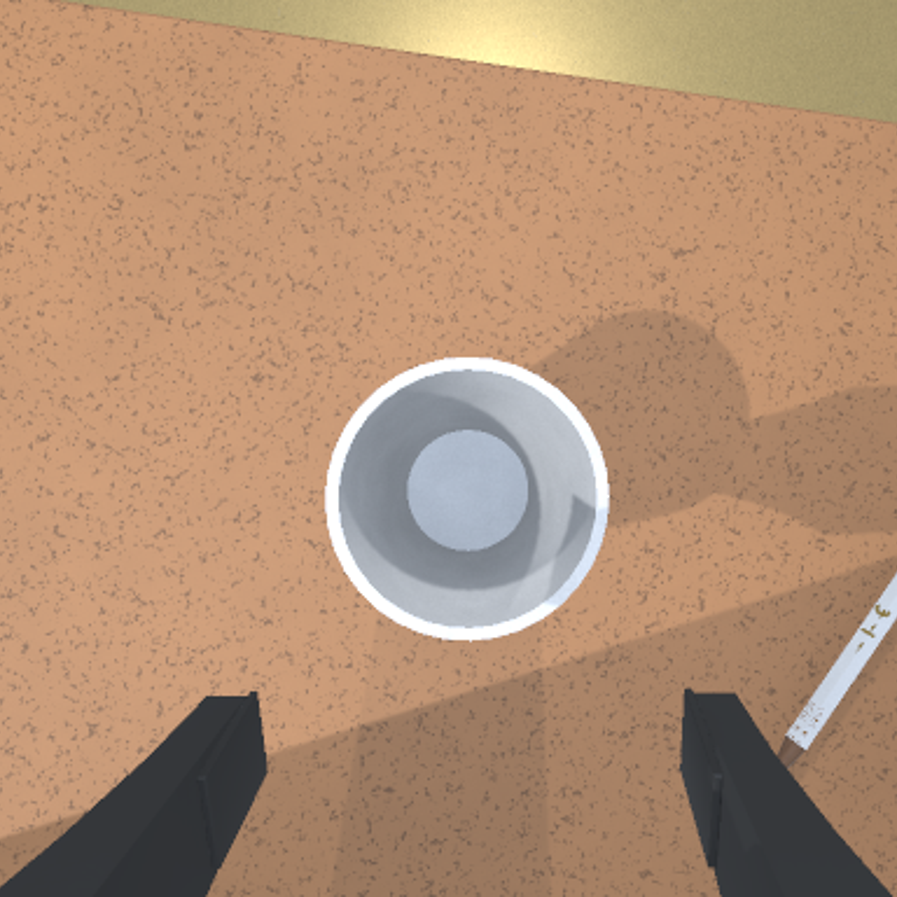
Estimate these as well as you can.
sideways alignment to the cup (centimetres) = left: 1.2
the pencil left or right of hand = right
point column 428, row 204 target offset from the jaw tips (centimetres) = left: 2.7 / up: 8.5 / forward: 17.7
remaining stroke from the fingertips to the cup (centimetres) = 14.3
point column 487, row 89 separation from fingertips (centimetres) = 22.9
